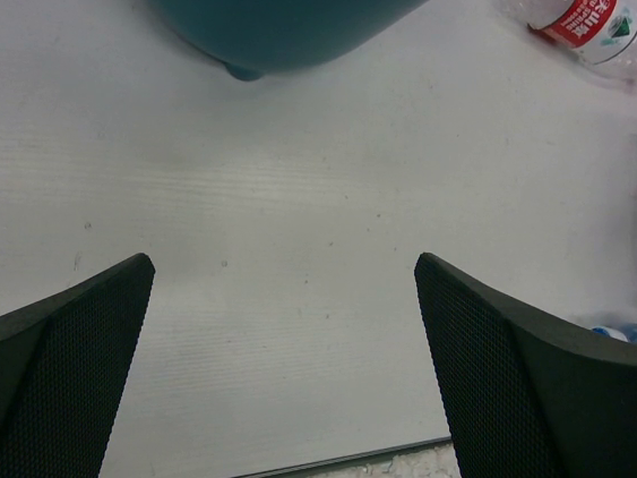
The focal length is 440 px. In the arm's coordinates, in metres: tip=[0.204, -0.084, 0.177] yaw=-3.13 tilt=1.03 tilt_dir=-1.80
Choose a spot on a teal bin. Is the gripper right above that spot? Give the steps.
Teal bin: at (268, 2)
Spot straight below the gripper: (193, 276)
Error right in the picture ≈ 0.010 m
Error up in the picture ≈ 0.131 m
Picture right, in the arm's axes = (cos(yaw), sin(yaw)) = (cos(-3.13), sin(-3.13)) = (-1.000, -0.012)
Picture up, in the arm's axes = (-sin(yaw), cos(yaw)) = (0.012, -1.000)
Move = error right · picture right + error up · picture up = 0.010 · (-1.000, -0.012) + 0.131 · (0.012, -1.000) = (-0.008, -0.131) m
Goal = tip + move = (0.204, -0.084) + (-0.008, -0.131) = (0.196, -0.215) m
Distance to move = √((-0.008)² + (-0.131)²) = 0.131 m
Lined up (within 0.02 m)? 0.131 ≥ 0.02, so no
